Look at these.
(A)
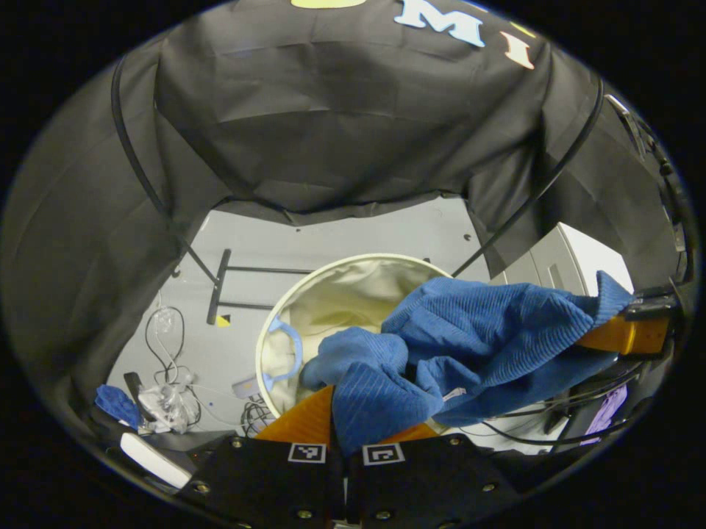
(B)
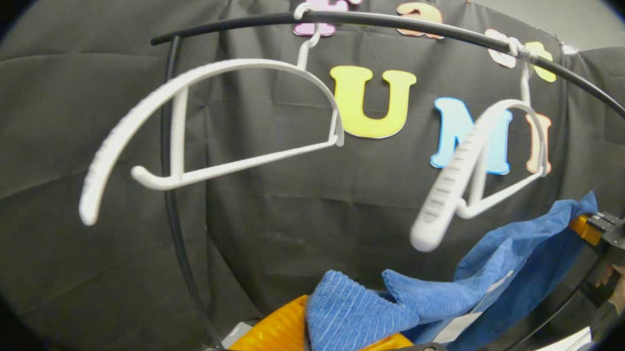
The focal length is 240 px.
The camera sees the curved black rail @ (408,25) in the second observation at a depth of 195 millimetres.
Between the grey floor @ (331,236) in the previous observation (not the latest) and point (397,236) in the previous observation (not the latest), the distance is 272 millimetres.
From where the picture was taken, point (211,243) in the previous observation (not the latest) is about 835 millimetres away.
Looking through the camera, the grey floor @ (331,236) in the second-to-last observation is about 914 millimetres away.
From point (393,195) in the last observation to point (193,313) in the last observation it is 1032 millimetres.
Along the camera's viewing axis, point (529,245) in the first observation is 983 millimetres out.
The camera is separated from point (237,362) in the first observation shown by 621 millimetres.
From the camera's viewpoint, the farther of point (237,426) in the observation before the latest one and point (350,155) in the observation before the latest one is point (350,155) in the observation before the latest one.
